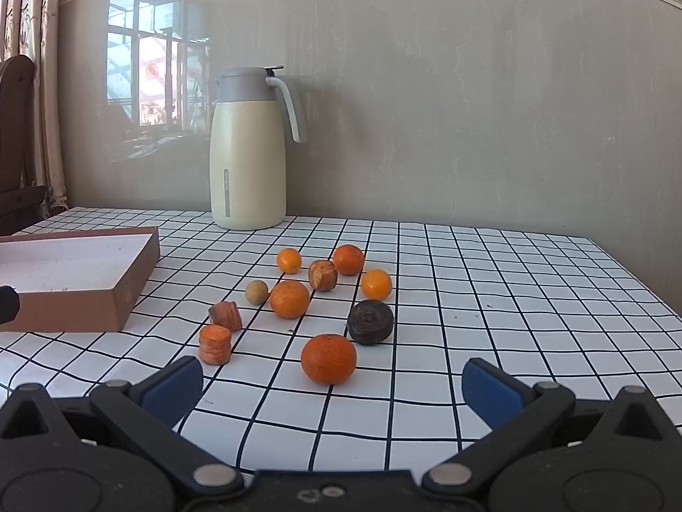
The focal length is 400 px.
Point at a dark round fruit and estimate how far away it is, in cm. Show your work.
Location: (371, 319)
Edge pixels: (347, 322), (394, 322)
Size in pixels = 394 − 347 = 47 px
True size ≈ 4.3 cm
Depth = focal length × true size ÷ size in pixels = 400 × 4.3 ÷ 47 = 36.6 cm
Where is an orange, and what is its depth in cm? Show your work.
Location: (327, 357)
Edge pixels: (300, 359), (355, 359)
Size in pixels = 355 − 300 = 55 px
True size ≈ 4.2 cm
Depth = focal length × true size ÷ size in pixels = 400 × 4.2 ÷ 55 = 30.5 cm
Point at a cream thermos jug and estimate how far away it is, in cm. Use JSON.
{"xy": [246, 142], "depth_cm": 61.9}
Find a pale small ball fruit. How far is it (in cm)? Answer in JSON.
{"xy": [255, 292], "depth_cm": 42.2}
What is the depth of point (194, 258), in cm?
55.1
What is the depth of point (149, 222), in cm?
70.8
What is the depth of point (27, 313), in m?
0.33
